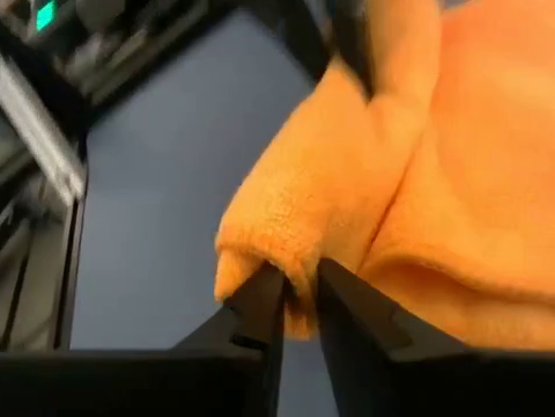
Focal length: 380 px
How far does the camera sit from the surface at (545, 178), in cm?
Maybe 13.5 cm.
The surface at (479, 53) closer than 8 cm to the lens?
No.
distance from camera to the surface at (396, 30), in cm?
Roughly 15.7 cm from the viewpoint.
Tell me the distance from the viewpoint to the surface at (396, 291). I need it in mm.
Depth: 134 mm.
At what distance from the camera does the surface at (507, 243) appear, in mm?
About 126 mm from the camera.
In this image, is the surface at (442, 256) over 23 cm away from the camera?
No.
